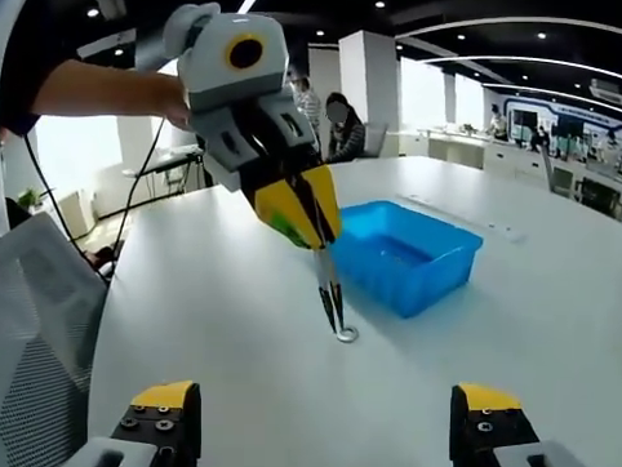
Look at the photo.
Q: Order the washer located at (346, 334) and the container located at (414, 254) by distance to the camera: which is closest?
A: washer
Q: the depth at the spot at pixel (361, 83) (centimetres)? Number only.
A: 387.2
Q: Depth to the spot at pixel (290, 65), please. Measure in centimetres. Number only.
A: 178.4
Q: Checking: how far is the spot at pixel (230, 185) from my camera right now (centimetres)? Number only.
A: 16.7
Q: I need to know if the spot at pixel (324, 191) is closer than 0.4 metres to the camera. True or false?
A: true
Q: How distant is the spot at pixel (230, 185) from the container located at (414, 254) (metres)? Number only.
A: 0.248
